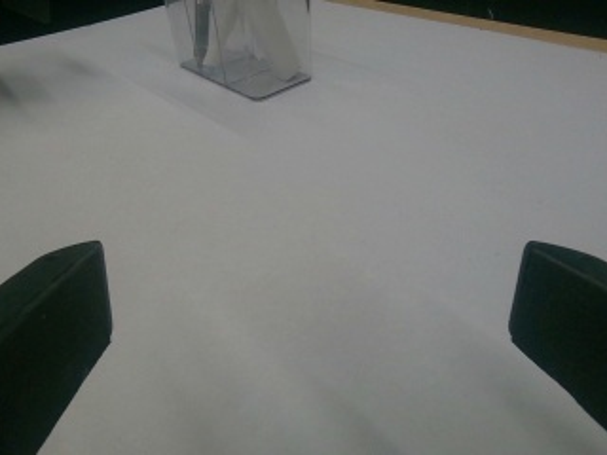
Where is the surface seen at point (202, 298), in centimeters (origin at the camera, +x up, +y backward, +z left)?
(-2.9, -16.8, 4.2)

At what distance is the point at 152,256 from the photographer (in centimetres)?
18.7

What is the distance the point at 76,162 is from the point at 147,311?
0.476ft

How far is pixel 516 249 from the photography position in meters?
0.185

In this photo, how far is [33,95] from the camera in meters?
0.338

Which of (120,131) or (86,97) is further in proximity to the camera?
(86,97)

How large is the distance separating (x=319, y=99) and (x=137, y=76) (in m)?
0.175

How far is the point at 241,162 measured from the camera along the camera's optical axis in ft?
0.806

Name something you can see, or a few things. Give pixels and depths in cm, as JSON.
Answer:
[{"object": "holder", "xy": [249, 42], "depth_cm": 28.5}]

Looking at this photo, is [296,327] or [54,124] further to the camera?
[54,124]

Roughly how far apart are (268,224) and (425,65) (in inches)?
9.29

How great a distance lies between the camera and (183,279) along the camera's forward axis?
0.576ft

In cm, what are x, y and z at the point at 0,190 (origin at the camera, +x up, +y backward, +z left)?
(2.2, -23.1, 18.3)

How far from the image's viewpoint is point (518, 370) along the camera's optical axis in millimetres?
142

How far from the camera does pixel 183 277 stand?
0.177 m

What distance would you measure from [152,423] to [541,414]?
4.74 inches

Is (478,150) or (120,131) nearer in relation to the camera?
(478,150)

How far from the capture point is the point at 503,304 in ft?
0.535
